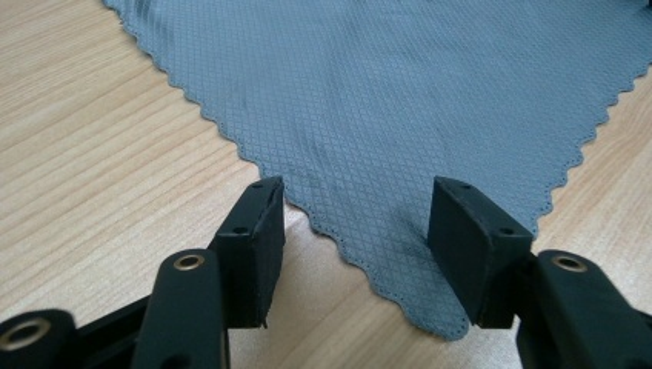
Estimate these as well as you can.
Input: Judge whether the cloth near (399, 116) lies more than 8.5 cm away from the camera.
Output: yep
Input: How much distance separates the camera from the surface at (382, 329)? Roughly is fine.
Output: 9 cm
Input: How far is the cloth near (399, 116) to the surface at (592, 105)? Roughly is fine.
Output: 8 cm
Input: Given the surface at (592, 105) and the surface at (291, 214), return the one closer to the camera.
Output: the surface at (291, 214)
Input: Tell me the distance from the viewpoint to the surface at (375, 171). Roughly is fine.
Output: 12 cm
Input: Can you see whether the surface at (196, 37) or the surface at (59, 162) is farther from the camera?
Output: the surface at (196, 37)
